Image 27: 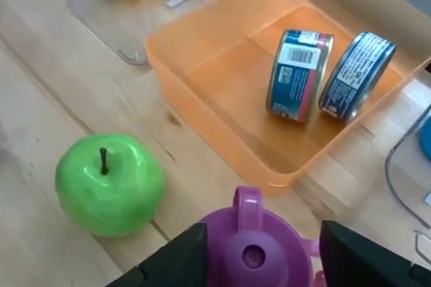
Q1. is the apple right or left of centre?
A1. Left

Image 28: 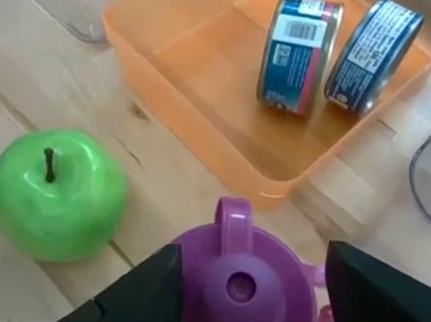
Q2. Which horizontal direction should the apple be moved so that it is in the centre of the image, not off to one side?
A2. Right

